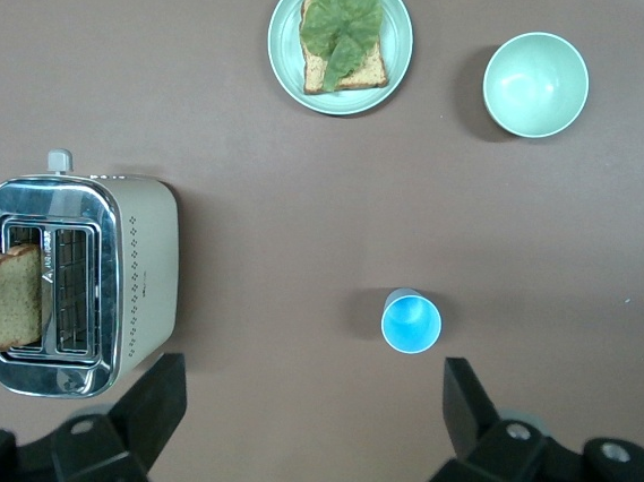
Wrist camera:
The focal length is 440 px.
(1) In 3D, how far are the fingertips from the toaster located at (104,230)?
Solution: The fingertips are 39.7 centimetres from the toaster located at (104,230).
